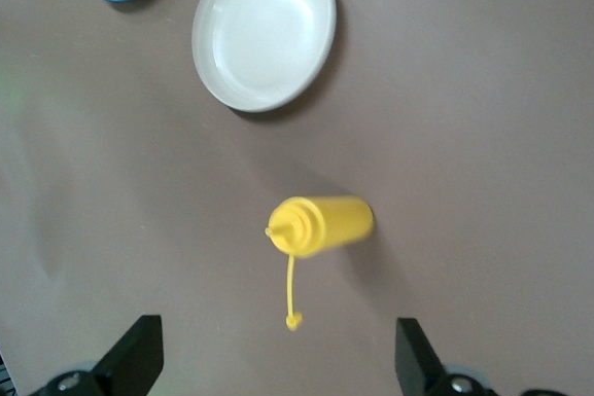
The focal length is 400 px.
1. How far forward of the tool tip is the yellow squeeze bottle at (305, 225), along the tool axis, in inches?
I'd say 5.7 in.
